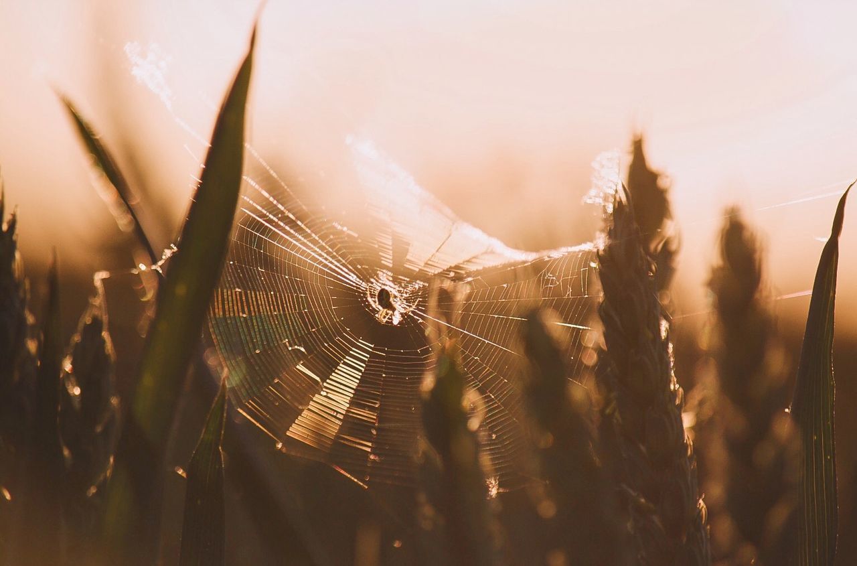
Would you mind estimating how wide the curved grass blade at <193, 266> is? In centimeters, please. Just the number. 0.9
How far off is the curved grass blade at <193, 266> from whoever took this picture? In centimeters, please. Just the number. 16.9
